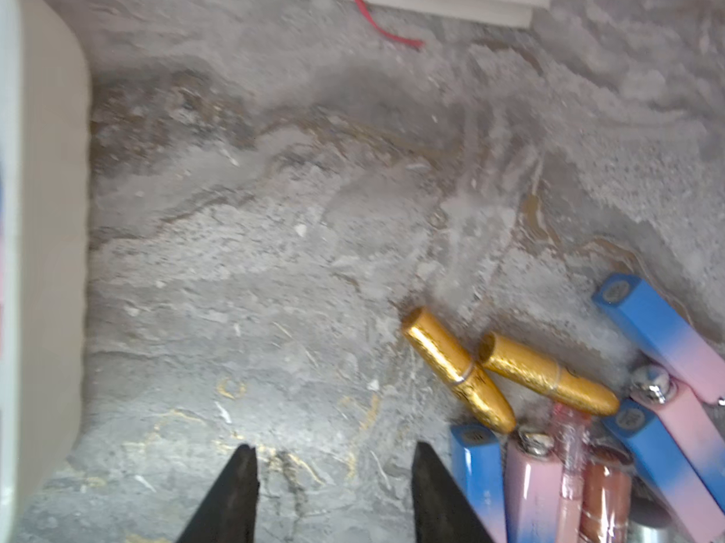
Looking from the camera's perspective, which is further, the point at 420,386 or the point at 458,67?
the point at 420,386

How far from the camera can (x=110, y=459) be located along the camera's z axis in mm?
204

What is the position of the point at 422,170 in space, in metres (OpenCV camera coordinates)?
(0.030, -0.049, 0.202)

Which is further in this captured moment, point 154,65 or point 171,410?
point 171,410

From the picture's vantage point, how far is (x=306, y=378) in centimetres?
21.0

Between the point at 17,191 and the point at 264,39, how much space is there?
0.124 m

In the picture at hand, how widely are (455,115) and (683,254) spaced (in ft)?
0.470

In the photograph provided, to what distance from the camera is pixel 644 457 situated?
0.699ft

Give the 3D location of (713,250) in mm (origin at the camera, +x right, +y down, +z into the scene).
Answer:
(189, -11, 224)

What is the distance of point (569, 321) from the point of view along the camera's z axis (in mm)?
221

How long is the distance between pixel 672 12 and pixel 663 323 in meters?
0.149

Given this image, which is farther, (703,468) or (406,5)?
(703,468)

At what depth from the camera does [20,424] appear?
0.440ft

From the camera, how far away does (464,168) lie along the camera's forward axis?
0.204 m

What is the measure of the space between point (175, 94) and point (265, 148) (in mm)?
51

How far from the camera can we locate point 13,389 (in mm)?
129

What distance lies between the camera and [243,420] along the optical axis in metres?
0.209

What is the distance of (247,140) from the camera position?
19.0cm

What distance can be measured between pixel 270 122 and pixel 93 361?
14.7 centimetres

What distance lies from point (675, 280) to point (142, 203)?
28.5cm

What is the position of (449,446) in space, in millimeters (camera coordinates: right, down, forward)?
(46, 88, 223)
